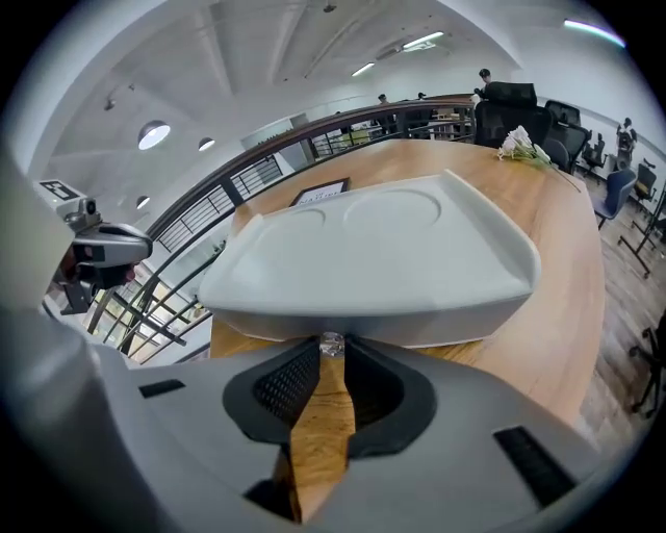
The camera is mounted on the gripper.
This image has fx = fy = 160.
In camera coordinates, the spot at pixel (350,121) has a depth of 77.2 centimeters.
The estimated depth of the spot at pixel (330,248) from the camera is 11.4 centimeters.
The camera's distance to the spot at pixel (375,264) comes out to 9.1 centimeters.
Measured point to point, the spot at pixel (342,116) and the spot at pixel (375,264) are 109.6 centimeters apart.
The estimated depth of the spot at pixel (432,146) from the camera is 50.9 centimeters.
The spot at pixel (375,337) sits 10.8 centimeters from the camera.
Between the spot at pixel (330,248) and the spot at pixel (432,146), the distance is 74.5 centimeters.
